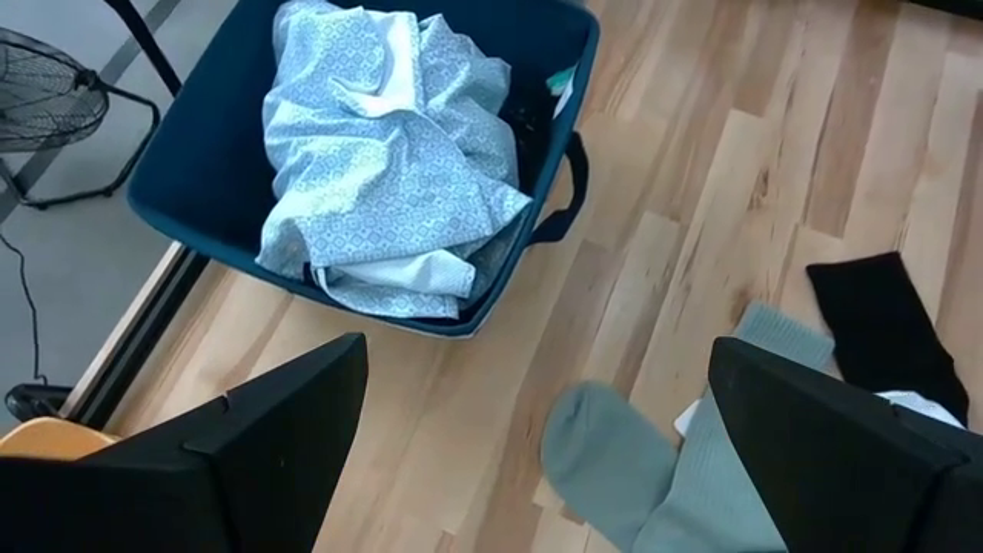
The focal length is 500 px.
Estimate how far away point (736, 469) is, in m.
0.399
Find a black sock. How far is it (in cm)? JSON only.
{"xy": [893, 355], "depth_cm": 42.0}
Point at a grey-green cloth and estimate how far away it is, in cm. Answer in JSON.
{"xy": [667, 506], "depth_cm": 39.2}
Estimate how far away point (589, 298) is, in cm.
45.2
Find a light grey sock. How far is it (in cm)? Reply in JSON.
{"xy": [605, 453], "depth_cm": 40.6}
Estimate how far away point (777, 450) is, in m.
0.085
